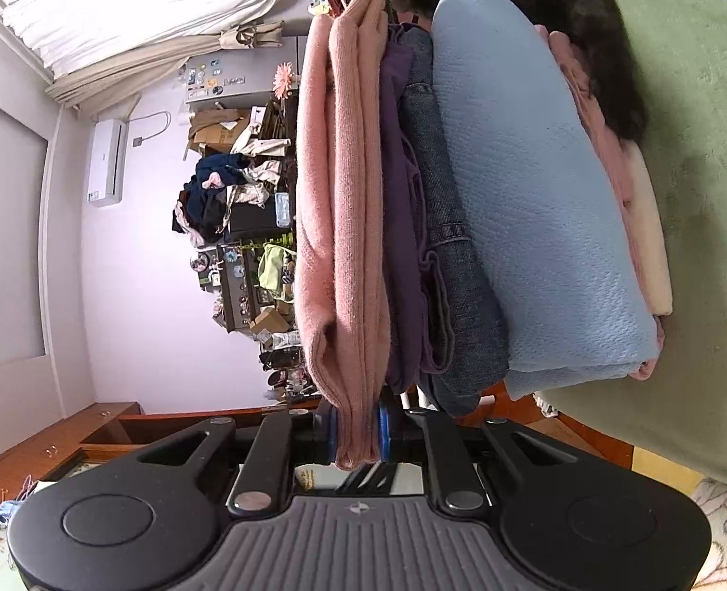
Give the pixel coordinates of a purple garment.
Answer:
(401, 227)

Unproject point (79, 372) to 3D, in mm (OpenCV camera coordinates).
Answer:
(-2290, 594, 2154)

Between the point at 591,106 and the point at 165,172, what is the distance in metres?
2.95

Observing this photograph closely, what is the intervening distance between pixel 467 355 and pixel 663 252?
0.16m

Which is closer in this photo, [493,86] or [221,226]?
[493,86]

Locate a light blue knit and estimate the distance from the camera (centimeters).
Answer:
[538, 208], 15.9 centimeters

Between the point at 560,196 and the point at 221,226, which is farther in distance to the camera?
the point at 221,226

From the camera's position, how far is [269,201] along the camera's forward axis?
7.021ft

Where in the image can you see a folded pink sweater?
[343, 208]

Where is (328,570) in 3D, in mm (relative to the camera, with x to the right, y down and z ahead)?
(-5, 40, 41)

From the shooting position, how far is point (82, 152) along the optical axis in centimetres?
218.6

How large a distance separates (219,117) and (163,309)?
4.840ft

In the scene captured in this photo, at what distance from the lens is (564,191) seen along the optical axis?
0.15 meters

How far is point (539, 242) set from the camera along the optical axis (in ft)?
0.53

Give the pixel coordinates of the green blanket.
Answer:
[688,121]

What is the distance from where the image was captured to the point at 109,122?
2.18 m

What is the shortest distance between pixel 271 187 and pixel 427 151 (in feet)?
6.91

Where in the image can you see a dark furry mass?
(596, 39)

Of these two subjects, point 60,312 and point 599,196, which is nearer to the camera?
point 599,196

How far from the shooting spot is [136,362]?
2397 mm

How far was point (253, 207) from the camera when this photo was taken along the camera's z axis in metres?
2.15

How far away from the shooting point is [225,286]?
2412 millimetres
